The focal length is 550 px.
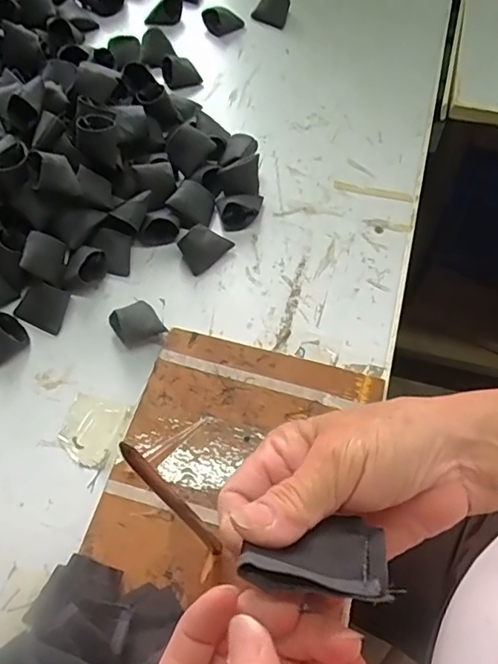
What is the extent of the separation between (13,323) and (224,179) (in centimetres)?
22.5

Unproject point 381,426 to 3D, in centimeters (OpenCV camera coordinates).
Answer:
(5.5, 3.9, 22.9)

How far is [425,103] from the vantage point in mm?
584

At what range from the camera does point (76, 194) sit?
476mm

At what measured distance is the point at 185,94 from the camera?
0.618 metres

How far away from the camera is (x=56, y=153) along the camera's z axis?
1.608ft

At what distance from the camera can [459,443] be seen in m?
0.231

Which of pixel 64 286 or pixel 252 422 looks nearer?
pixel 252 422

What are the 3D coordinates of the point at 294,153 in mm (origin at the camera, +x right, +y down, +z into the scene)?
(46, -181, 561)

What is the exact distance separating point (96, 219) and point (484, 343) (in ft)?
2.749

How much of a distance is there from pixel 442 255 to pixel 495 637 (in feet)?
2.315

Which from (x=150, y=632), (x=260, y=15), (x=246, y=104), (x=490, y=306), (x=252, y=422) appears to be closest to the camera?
(x=150, y=632)

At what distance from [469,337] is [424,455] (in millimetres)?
922

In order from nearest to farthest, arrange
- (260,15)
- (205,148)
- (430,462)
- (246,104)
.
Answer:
(430,462) → (205,148) → (246,104) → (260,15)

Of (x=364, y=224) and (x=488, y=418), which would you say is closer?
(x=488, y=418)

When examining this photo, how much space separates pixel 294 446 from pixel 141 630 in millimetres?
187

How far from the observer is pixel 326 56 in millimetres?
629

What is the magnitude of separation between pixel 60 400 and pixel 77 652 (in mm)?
185

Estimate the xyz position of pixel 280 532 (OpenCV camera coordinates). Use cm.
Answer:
(1.2, 7.6, 20.9)

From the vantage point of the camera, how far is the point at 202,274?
1.610 ft

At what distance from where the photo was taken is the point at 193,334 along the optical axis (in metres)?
0.452

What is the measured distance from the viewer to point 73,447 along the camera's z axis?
420 millimetres

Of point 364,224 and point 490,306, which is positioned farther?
point 490,306
